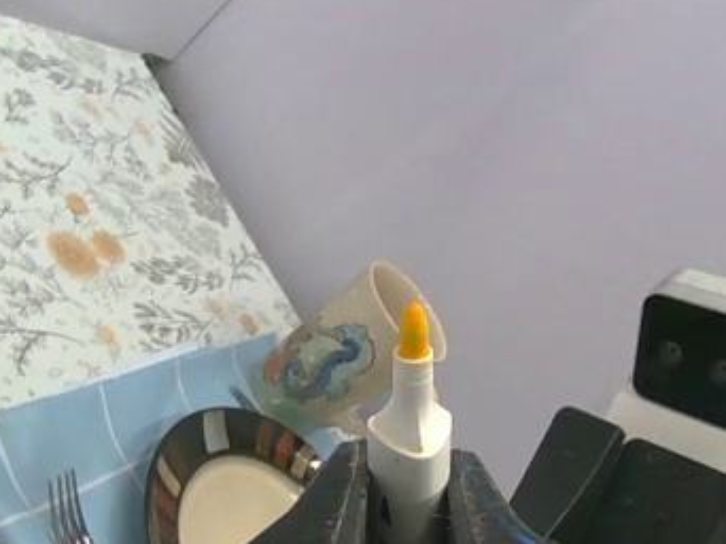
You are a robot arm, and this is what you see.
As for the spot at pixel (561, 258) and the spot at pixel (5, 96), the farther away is the spot at pixel (561, 258).
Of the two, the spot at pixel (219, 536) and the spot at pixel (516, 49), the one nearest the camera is the spot at pixel (219, 536).
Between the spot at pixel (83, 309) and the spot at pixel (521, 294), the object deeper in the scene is the spot at pixel (521, 294).
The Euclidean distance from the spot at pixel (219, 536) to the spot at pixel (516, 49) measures 0.50 m.
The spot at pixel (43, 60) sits 0.73 m from the camera.
